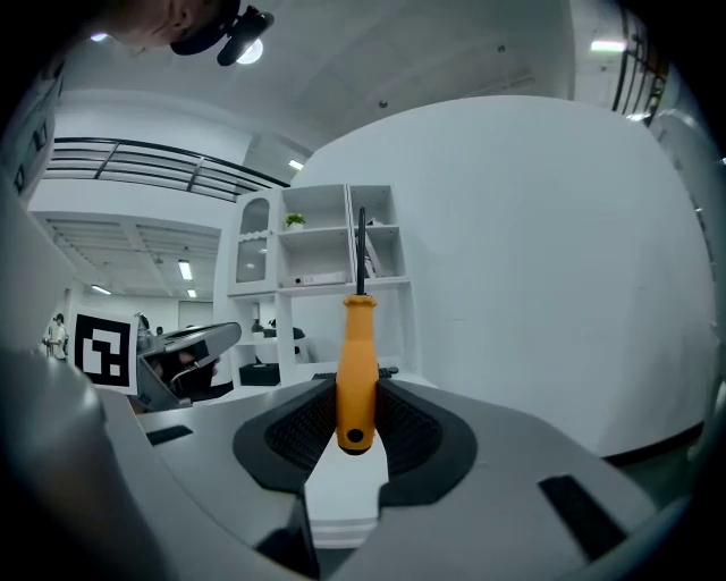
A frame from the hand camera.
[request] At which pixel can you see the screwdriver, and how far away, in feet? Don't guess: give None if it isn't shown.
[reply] (356, 358), 0.3 feet
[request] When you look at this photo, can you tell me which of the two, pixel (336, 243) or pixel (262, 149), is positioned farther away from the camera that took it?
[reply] Pixel (262, 149)
